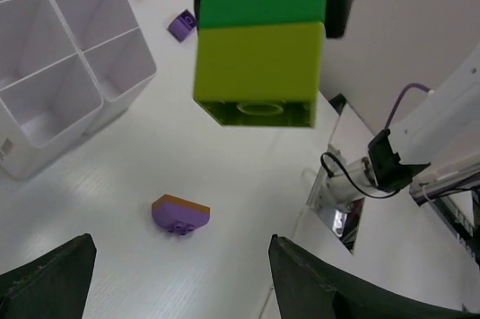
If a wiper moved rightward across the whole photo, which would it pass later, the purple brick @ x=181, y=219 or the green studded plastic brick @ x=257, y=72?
the green studded plastic brick
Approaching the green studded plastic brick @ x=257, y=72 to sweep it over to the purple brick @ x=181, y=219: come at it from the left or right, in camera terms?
right
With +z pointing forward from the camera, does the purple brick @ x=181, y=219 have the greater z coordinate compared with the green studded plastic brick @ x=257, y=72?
yes
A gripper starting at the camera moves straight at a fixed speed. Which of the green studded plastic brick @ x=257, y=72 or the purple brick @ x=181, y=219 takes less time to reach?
the green studded plastic brick
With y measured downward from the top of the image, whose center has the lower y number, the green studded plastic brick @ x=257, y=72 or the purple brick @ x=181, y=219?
the green studded plastic brick
